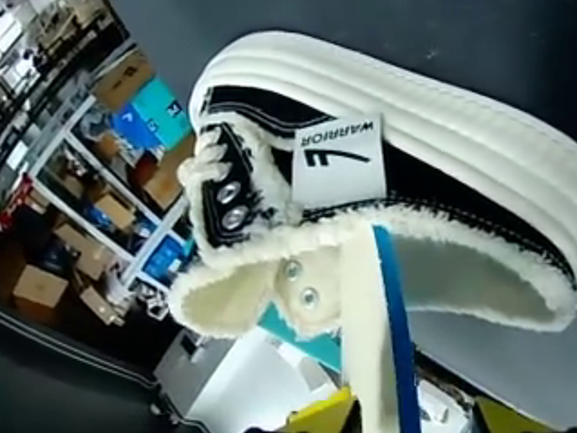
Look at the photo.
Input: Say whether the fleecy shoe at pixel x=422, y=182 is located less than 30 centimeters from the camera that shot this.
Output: Yes.
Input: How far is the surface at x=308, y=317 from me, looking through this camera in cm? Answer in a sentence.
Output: In this image, the depth of the surface at x=308, y=317 is roughly 19.3 centimeters.
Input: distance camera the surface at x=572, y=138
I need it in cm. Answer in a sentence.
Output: The surface at x=572, y=138 lies at roughly 9.9 centimeters from the camera.
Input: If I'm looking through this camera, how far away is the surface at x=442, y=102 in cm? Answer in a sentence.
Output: From the viewpoint of this photo, the surface at x=442, y=102 is 12.3 centimeters away.
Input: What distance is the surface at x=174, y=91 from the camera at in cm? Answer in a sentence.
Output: The depth of the surface at x=174, y=91 is 48.7 centimeters.
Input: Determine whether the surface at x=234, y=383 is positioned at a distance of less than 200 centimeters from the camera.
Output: No.
